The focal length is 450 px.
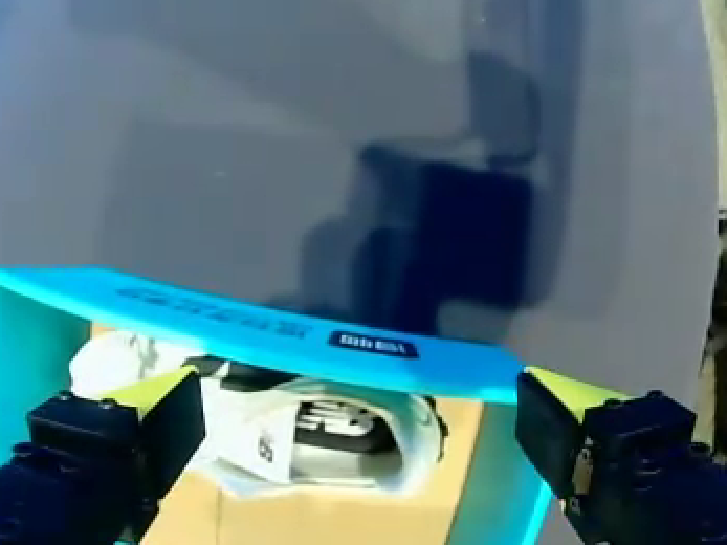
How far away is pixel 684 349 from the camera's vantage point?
1.169ft

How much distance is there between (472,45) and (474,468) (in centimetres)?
37.1

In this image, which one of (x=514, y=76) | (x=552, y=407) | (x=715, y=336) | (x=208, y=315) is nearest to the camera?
(x=552, y=407)

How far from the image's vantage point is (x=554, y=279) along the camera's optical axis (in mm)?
355

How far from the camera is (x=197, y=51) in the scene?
1.156ft

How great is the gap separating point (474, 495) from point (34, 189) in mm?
504

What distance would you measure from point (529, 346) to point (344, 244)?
0.179 meters

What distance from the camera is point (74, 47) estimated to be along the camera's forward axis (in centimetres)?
35.4

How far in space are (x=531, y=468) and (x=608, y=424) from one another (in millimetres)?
189

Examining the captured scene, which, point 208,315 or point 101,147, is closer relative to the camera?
point 208,315

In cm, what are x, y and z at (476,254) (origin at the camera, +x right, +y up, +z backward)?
(9.2, 1.3, -35.5)

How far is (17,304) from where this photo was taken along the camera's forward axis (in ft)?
0.821

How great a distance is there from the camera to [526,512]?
0.751 feet

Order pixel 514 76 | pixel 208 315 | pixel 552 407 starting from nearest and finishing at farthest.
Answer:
pixel 552 407
pixel 208 315
pixel 514 76

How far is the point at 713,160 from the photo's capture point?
1.150ft

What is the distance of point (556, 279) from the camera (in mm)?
355

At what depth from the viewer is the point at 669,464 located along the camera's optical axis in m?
0.069

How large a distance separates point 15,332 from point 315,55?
337 millimetres

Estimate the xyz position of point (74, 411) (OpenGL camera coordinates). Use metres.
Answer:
(-0.054, -0.029, -0.068)

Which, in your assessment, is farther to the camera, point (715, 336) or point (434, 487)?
point (715, 336)

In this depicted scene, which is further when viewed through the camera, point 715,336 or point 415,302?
point 715,336

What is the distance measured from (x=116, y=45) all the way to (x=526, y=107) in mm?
405

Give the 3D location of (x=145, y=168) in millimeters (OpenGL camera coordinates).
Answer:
(-196, 88, -356)
